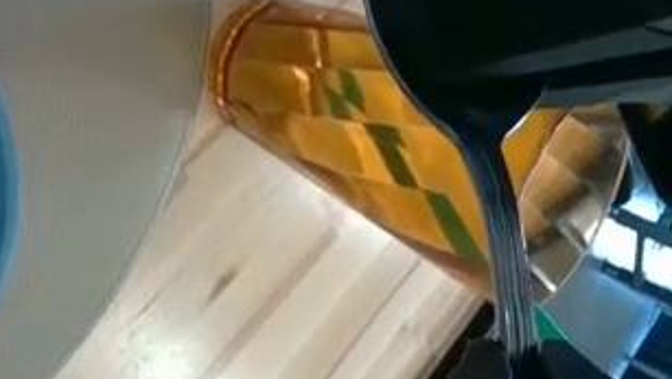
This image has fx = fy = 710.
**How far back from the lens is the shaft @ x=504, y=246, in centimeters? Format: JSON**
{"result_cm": 10.5}

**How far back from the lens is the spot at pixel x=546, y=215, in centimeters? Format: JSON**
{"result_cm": 23.4}

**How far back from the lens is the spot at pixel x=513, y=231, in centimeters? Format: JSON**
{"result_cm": 10.6}

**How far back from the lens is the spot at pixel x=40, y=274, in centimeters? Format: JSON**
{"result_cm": 29.1}

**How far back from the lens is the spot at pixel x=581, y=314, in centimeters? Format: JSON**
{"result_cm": 379.6}

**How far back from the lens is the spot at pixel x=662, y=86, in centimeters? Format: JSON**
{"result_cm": 12.8}

